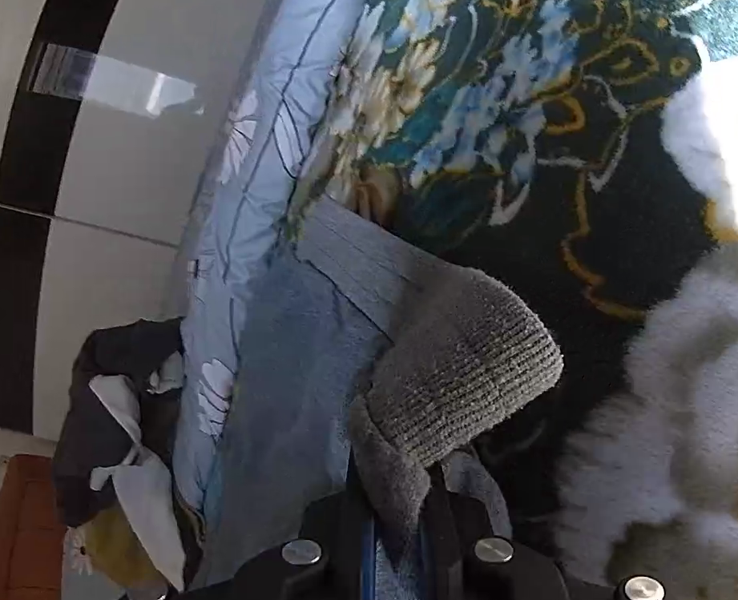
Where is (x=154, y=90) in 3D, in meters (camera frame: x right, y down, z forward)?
(-0.784, -0.774, 1.563)

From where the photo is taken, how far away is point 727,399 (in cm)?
9.8

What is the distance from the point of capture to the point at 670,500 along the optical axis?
0.105m

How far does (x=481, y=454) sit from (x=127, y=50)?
6.076 ft

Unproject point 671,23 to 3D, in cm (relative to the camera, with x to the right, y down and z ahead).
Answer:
(10.2, -9.8, 12.7)

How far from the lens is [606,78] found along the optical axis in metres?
0.155

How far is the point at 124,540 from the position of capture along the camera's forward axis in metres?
0.676

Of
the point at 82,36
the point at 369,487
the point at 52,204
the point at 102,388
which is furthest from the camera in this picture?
the point at 52,204

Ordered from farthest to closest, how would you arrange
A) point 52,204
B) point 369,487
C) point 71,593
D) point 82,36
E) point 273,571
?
1. point 52,204
2. point 82,36
3. point 71,593
4. point 369,487
5. point 273,571

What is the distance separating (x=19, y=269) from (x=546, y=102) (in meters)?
2.073

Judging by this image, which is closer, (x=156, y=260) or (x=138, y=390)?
(x=138, y=390)

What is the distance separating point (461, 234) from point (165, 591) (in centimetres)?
19.6

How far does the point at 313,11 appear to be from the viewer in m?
0.442

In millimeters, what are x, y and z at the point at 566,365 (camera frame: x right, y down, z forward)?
(65, 21, 153)

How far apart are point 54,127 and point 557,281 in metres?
1.910

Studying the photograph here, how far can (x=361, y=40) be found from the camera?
442 millimetres

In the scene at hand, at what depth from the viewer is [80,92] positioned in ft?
4.800

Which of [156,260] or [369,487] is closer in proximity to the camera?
[369,487]

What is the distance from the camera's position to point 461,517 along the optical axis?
87 millimetres

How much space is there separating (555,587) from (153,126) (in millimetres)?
1896

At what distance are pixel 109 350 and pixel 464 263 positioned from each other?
2.210 feet

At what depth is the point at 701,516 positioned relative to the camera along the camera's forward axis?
3.75 inches

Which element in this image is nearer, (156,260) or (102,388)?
(102,388)
